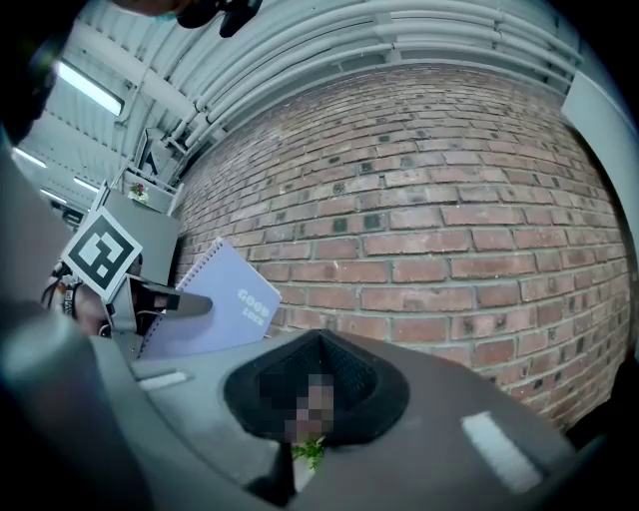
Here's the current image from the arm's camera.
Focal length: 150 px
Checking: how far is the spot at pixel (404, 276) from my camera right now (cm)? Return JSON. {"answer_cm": 28.2}
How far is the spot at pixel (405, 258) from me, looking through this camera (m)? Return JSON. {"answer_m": 0.290}
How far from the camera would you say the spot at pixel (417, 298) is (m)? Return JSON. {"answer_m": 0.262}
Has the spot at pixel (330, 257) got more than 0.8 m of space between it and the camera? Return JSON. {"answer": false}
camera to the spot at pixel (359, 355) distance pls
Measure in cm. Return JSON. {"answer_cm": 6.9}
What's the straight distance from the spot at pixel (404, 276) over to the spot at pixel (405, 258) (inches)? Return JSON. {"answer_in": 1.5}
